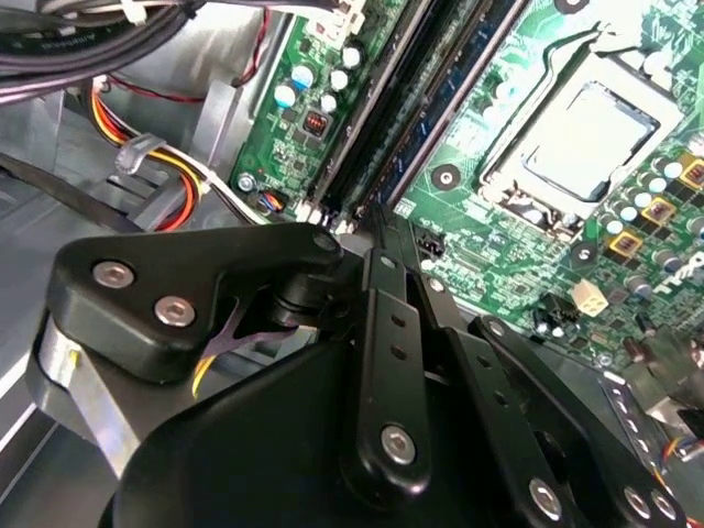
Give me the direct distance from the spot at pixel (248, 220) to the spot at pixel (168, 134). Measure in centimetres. Roughly 5.3 cm.
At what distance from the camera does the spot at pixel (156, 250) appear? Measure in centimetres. About 8.6 cm from the camera.
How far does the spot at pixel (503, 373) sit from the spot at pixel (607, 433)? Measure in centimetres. Somewhere around 2.9 cm.
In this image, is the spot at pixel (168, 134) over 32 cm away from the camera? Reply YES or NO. NO
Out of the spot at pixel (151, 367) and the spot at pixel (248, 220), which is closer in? The spot at pixel (151, 367) is in front.
